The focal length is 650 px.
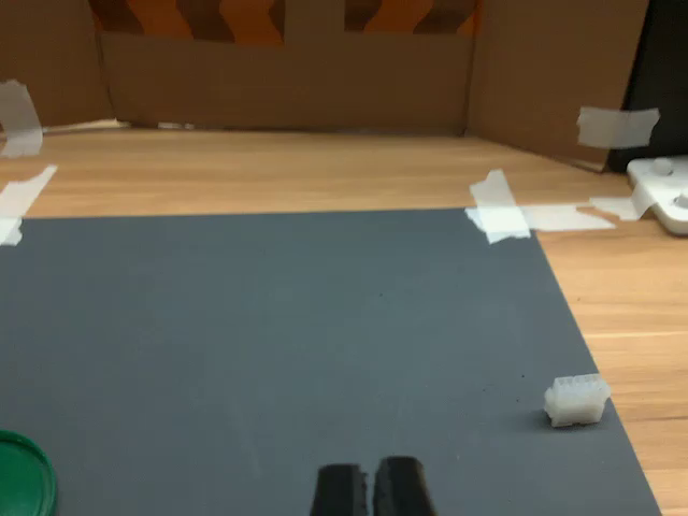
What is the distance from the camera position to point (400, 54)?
528mm

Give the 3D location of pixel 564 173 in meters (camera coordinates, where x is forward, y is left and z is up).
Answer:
(0.516, -0.172, 0.067)

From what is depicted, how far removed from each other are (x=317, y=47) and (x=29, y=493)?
1.244 ft

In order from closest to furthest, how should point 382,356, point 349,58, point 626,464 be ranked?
point 626,464 < point 382,356 < point 349,58

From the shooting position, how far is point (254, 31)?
0.521m

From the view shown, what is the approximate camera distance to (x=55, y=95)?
1.808ft

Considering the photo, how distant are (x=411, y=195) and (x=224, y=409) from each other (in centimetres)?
23.0

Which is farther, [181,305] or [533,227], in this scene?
[533,227]

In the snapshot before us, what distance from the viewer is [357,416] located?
0.332 meters

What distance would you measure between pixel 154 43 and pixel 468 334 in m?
0.349

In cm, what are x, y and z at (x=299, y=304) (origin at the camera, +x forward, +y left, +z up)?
(39.6, 2.8, -2.8)

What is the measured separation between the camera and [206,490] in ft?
0.981

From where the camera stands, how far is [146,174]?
51.5 centimetres

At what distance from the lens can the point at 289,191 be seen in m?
0.496

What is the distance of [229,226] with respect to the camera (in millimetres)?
460

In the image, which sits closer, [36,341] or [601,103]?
[36,341]

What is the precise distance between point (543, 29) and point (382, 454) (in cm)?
33.9
